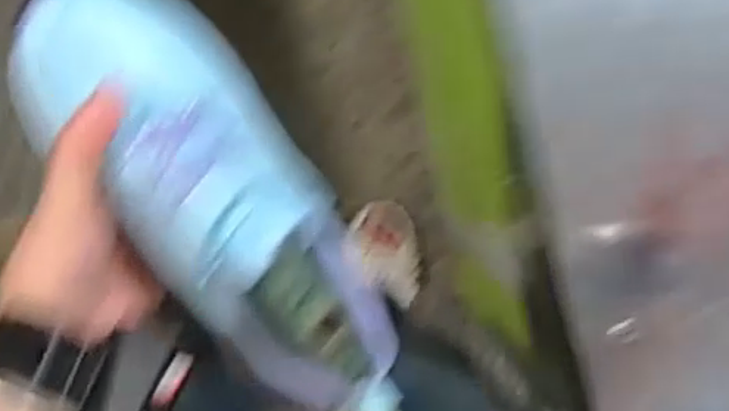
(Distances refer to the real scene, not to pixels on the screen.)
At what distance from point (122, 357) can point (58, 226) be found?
6.6 centimetres

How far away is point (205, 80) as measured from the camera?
1.343 feet

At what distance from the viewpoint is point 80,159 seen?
375 millimetres

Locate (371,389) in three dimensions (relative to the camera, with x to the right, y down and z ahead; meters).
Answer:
(0.003, 0.088, 0.408)

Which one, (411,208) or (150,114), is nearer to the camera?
(150,114)

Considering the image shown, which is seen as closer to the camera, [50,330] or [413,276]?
[50,330]

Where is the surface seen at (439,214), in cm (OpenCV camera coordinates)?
(11.6, 1.4, 134.3)

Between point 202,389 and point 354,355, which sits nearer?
point 354,355

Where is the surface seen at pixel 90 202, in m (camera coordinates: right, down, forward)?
(-0.124, -0.001, 0.382)

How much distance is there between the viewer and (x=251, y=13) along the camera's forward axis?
4.392ft

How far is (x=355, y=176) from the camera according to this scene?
138.0cm

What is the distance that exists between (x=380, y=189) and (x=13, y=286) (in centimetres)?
100.3

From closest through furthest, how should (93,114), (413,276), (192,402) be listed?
(93,114), (192,402), (413,276)

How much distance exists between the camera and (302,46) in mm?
1346

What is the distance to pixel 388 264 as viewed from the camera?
1.302 metres

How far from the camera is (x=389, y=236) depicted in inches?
51.55

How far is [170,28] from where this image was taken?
1.333 ft

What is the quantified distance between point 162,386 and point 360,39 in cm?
100.9

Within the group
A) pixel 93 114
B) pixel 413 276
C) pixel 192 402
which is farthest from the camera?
pixel 413 276

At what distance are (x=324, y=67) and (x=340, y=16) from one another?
8.2 cm

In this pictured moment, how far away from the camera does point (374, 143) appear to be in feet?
4.471

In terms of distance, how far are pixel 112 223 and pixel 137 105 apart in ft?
0.183
